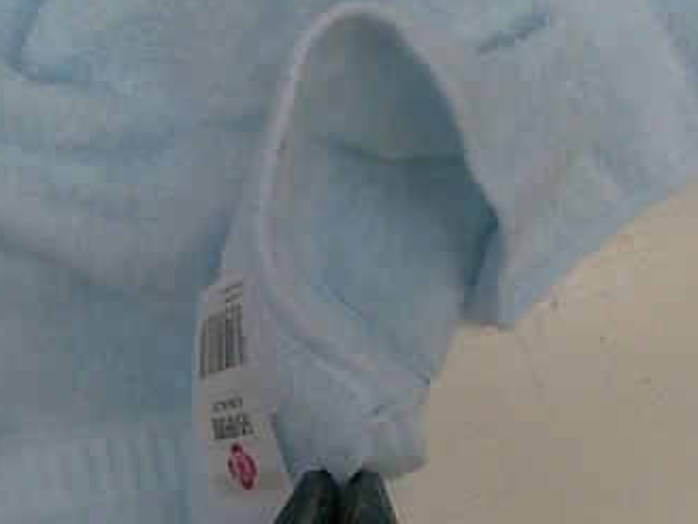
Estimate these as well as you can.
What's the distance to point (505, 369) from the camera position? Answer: 24.9 cm
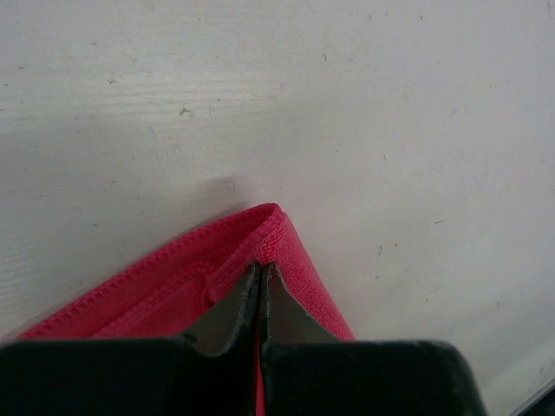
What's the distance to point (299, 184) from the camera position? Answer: 19.7 cm
